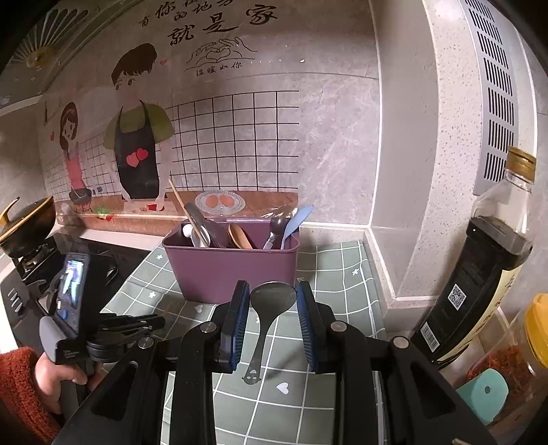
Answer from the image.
Where along the depth axis is the point at (425,169), counting from the camera? (in mm) Answer in a sentence.
Answer:
Relative to the camera, the point at (425,169) sits at a depth of 169 millimetres.
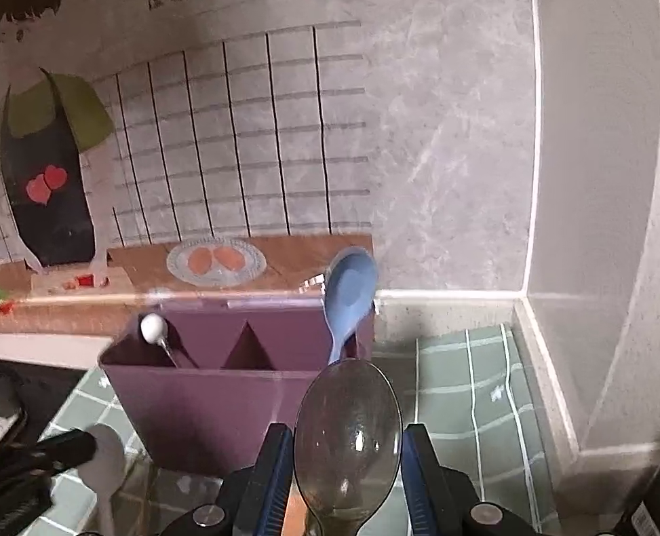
Where along the depth axis is the point at (368,159), counting from the camera? (in mm) Answer in a sentence.
Answer:
Relative to the camera, the point at (368,159) sits at a depth of 355 millimetres.
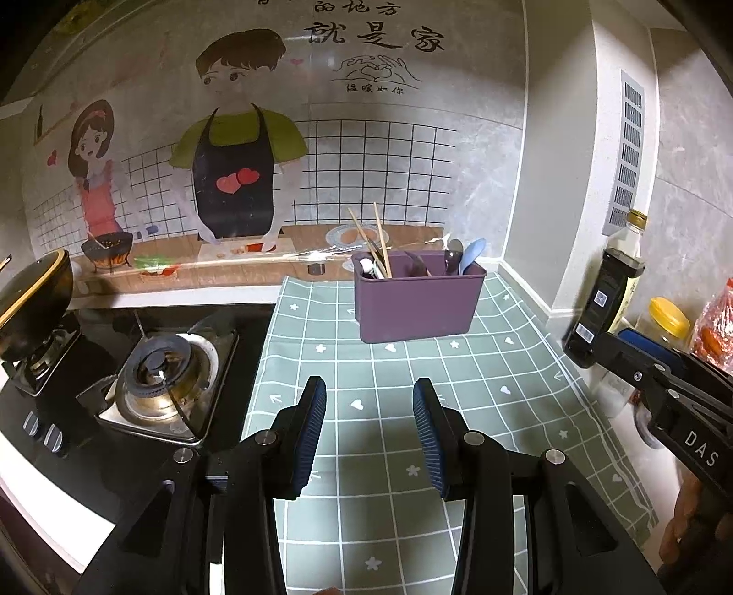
Where along the depth axis is the point at (555,259), counting from the camera? (in mm) Answer in a sentence.
Answer:
Relative to the camera, the point at (555,259) sits at a depth of 387 millimetres.
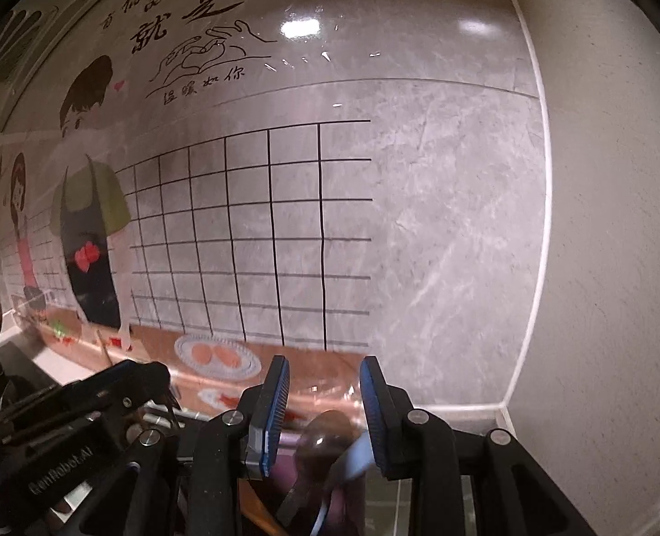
Where along the depth axis is the point at (501,313), counting from the camera? (in mm) Answer in a sentence.
Answer:
Relative to the camera, the point at (501,313) sits at a depth of 203 millimetres.
